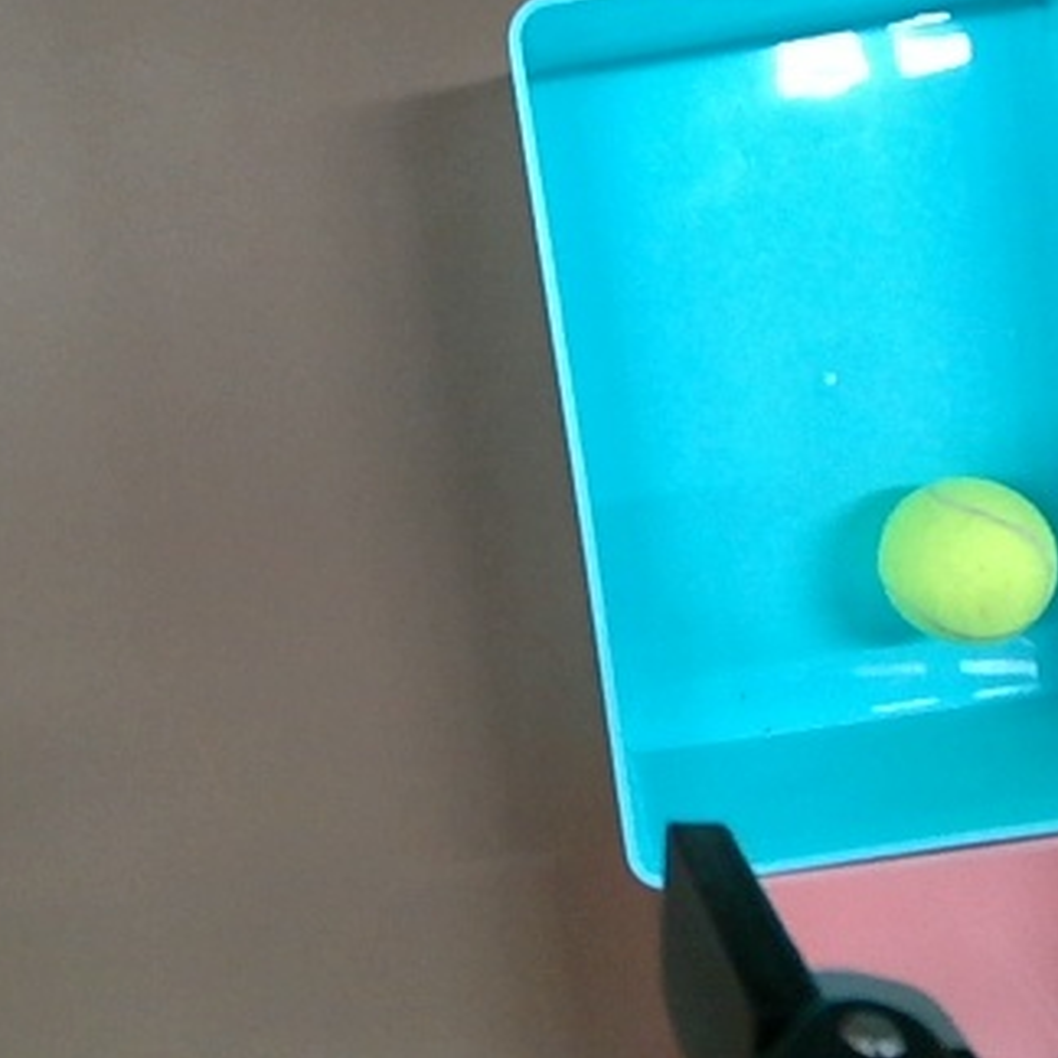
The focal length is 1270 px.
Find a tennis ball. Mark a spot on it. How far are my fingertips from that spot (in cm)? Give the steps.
Where the fingertips would meet: pixel (303, 850), depth ≈ 16.4 cm
Tennis ball: pixel (971, 563), depth ≈ 48.8 cm
Forward = object depth - fingertip depth = 48.8 - 16.4 = 32.4 cm
Right of the fingertips ≈ 23.8 cm
Down from the fingertips ≈ 0.7 cm
Straight-line distance = √(forward² + right² + down²) = √(32.4² + 23.8² + 0.7²) = 40.2 cm
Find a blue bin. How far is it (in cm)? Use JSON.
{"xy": [889, 207], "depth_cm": 52.9}
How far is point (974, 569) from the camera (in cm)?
48.7
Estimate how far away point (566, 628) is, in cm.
54.9
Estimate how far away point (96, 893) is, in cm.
56.7
